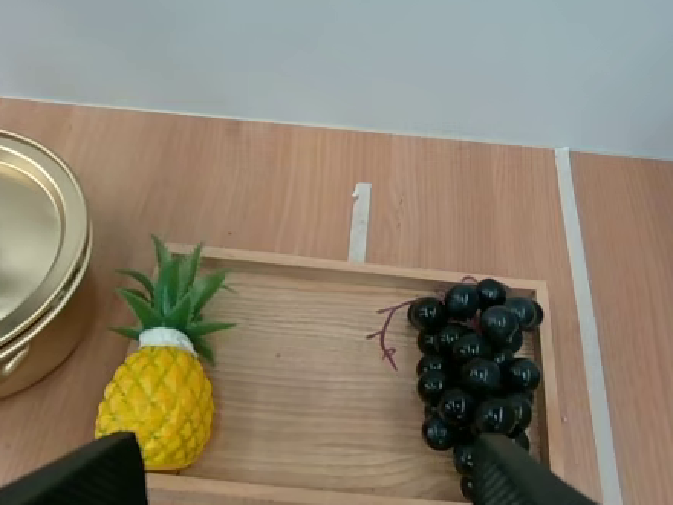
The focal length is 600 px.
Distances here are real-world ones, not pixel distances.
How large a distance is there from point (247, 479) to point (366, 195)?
23.2 centimetres

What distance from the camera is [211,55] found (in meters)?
0.466

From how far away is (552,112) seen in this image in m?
0.469

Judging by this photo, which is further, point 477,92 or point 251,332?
point 477,92

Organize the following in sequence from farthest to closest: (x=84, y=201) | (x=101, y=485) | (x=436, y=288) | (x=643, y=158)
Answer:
(x=643, y=158) → (x=436, y=288) → (x=84, y=201) → (x=101, y=485)

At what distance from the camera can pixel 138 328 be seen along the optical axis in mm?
343

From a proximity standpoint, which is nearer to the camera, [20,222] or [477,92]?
[20,222]

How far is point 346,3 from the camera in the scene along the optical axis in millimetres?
418

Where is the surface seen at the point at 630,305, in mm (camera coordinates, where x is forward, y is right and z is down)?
(410, 211, 38)

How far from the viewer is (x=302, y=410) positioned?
358mm

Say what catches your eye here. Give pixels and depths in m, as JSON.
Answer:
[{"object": "wooden tray", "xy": [311, 415], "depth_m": 0.356}]

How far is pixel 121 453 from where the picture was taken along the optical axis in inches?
4.31

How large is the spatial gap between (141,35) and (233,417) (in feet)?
0.949

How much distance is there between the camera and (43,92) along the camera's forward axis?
51.5 cm

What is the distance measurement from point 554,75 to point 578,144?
0.076 meters

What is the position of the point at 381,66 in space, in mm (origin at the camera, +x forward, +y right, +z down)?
(456, 35, -139)

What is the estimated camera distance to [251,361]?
376 mm

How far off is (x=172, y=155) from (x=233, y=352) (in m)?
0.190
